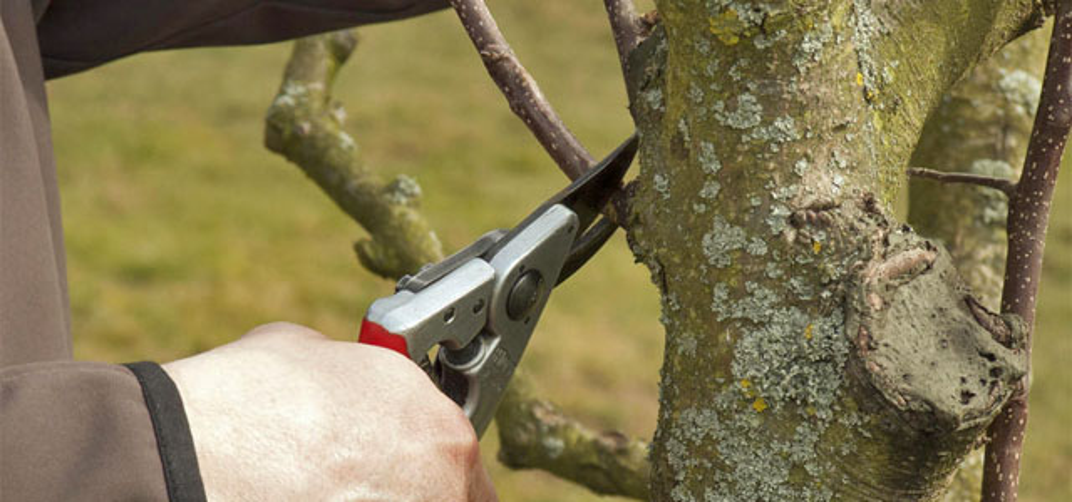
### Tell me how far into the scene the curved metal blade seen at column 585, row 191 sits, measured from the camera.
About 635mm

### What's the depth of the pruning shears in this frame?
About 608mm

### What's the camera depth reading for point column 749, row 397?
About 549mm

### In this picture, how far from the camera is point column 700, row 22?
About 536mm

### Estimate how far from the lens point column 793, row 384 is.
About 542mm

